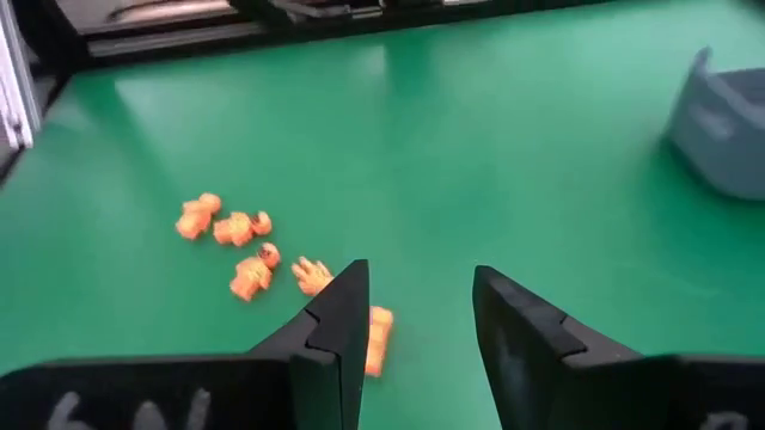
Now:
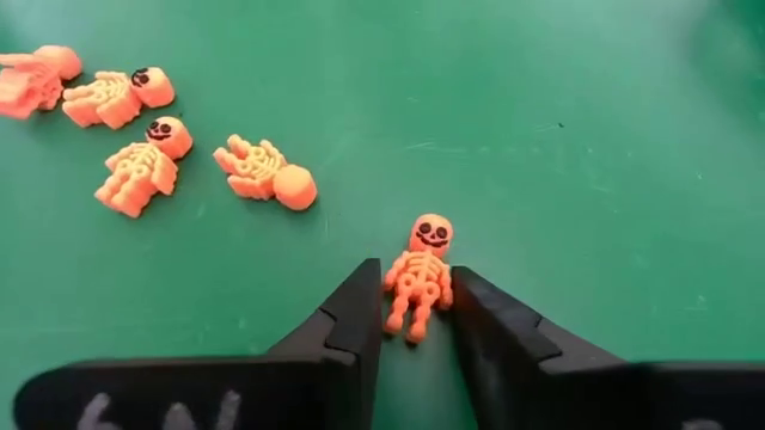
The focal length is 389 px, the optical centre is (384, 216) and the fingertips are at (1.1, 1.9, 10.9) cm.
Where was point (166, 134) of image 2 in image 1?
[267, 254]
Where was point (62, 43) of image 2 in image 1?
[213, 192]
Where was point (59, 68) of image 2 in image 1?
[210, 208]
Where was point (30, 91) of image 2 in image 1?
[197, 223]
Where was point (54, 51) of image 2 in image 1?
[208, 198]
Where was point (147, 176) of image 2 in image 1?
[255, 277]
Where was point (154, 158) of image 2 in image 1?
[259, 267]
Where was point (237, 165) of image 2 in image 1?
[303, 275]
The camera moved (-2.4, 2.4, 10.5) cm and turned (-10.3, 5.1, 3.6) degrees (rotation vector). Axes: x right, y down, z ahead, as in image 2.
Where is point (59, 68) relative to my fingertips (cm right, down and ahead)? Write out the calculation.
Same point in image 1: (210, 208)
Lens distortion: small
With the camera's turn undone = (210, 208) rotated by (10.3, -5.1, -3.6) degrees = (160, 148)
Disparity in x = 160 - 59 = 101 px
Pixels from centre = 160 - 384 = -224 px
Depth = (focal length * move right - pixels from centre * move ahead) / disparity = (389 * (-2.4) - (-224) * 10.5) / 101 = (-933.6 - (-2352)) / 101 = 1418.4 / 101 = 14.0 cm
Right of the camera ~ -11.9 cm
Down from the camera ~ -5.4 cm
Offset = (right, down, depth) - fingertips = (-11.9, -5.4, 14.0) - (1.1, 1.9, 10.9) = (-13.0, -7.3, 3.1) cm
If I closed now, would that point be between the fingertips? no
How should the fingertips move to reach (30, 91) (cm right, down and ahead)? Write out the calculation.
Same point in image 1: (197, 223)
Lens distortion: small
With the camera's turn undone = (197, 223) rotated by (10.3, -5.1, -3.6) degrees = (149, 165)
Disparity in x = 149 - 30 = 119 px
Pixels from centre = 149 - 384 = -235 px
Depth = (focal length * move right - pixels from centre * move ahead) / disparity = (389 * (-2.4) - (-235) * 10.5) / 119 = (-933.6 - (-2467.5)) / 119 = 1533.9 / 119 = 12.9 cm
Right of the camera ~ -11.9 cm
Down from the camera ~ -4.2 cm
Offset = (right, down, depth) - fingertips = (-11.9, -4.2, 12.9) - (1.1, 1.9, 10.9) = (-13.0, -6.1, 2.0) cm
If I closed now, would that point be between the fingertips? no
